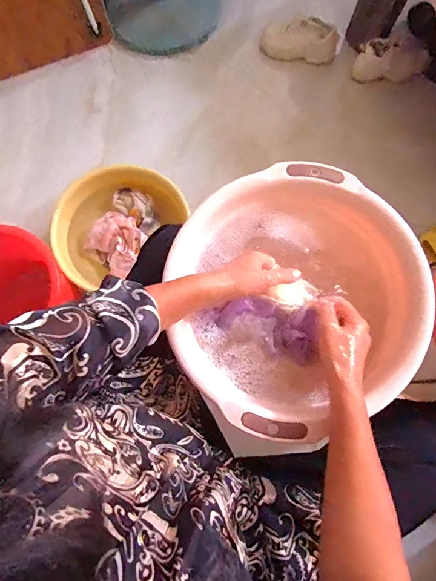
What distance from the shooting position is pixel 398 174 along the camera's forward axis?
119.5 cm

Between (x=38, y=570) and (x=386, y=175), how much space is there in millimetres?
1303

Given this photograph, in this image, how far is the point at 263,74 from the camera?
128.7 cm

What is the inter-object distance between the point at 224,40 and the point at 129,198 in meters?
0.69

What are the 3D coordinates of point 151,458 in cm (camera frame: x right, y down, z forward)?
(-6.3, 16.0, 36.1)

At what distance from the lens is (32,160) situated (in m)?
1.20

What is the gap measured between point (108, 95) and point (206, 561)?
1333 mm

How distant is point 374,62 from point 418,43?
12.1cm

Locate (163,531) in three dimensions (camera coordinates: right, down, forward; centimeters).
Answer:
(-4.2, 18.5, 29.0)

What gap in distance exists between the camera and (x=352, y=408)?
443mm

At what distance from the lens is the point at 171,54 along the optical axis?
50.98 inches

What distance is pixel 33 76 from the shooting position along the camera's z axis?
124.6 centimetres

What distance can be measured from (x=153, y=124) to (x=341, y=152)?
0.63m

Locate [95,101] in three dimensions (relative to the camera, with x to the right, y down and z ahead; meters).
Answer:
(-0.399, -0.614, 1.235)

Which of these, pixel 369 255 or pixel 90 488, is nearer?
pixel 90 488

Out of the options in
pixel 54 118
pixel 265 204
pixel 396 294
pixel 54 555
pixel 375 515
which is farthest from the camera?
pixel 54 118

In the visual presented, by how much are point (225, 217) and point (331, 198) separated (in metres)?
0.16

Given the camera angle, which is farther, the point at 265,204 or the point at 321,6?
the point at 321,6

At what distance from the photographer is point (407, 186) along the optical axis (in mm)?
1186

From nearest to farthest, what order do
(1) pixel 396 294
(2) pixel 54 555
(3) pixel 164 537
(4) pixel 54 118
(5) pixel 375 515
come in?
(2) pixel 54 555 < (3) pixel 164 537 < (5) pixel 375 515 < (1) pixel 396 294 < (4) pixel 54 118

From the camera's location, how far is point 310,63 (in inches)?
49.02

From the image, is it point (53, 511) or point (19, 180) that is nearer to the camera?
point (53, 511)

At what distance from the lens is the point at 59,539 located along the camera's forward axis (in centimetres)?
21.7
